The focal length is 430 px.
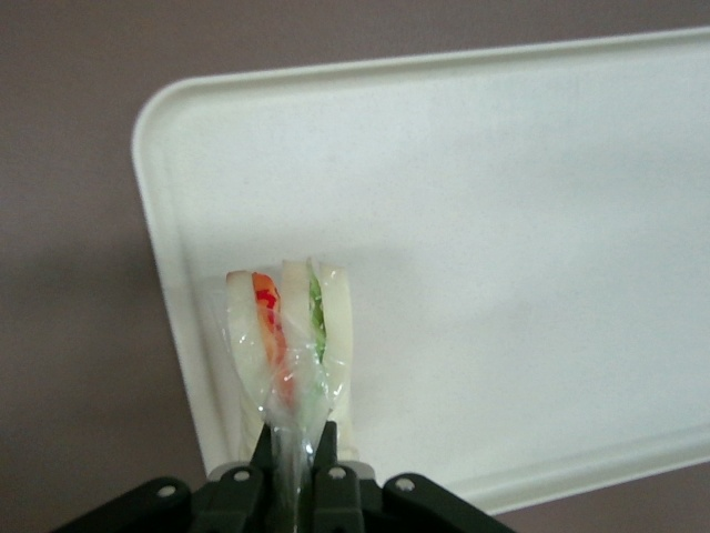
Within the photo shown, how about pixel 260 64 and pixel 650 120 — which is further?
pixel 650 120

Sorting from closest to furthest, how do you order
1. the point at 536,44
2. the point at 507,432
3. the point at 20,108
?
1. the point at 20,108
2. the point at 536,44
3. the point at 507,432

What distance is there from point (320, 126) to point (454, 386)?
16.6 cm

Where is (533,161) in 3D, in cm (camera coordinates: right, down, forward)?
(9.8, -6.2, 24.0)

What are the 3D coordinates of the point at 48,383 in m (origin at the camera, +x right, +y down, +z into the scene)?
(-0.159, 0.057, 0.219)

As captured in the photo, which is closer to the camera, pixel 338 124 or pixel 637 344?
pixel 338 124

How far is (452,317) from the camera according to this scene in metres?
0.248

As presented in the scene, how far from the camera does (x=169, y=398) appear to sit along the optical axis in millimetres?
230

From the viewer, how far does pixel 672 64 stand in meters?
0.243

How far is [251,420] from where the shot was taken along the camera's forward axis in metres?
0.172

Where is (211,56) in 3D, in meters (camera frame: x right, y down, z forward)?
(-0.070, -0.104, 0.205)

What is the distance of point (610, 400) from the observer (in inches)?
10.82

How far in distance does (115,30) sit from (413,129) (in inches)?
5.84

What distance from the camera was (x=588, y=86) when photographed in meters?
0.238

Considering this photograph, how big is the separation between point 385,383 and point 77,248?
17.6cm

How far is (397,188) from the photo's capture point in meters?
0.230

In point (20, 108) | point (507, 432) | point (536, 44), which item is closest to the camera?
point (20, 108)

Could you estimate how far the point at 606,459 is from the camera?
282mm

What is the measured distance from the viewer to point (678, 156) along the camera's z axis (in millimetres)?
254

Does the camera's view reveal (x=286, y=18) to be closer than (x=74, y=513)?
Yes

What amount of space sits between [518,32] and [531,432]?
0.233 m

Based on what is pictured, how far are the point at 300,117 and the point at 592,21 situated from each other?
0.168 meters
